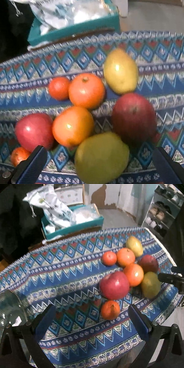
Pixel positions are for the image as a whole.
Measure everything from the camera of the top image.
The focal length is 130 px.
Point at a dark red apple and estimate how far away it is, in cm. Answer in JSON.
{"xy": [134, 118], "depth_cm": 16.7}
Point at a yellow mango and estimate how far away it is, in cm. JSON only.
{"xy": [121, 70], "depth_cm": 19.5}
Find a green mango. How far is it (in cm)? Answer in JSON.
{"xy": [101, 158], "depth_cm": 14.6}
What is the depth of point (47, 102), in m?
0.260
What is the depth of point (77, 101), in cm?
20.5
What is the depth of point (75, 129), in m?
0.174
